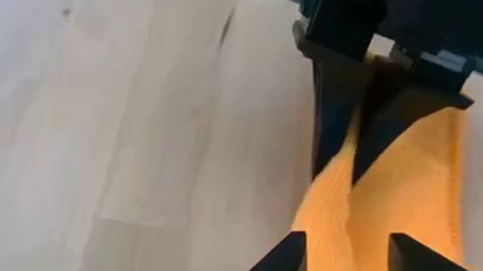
If this photo were printed as a transparency, would the orange towel at [404, 197] appear on the right or left when viewed face-up?
=> right
If a printed copy of the photo were rotated by 180 degrees once, where would the orange towel at [404, 197] be, left or right?
=> left
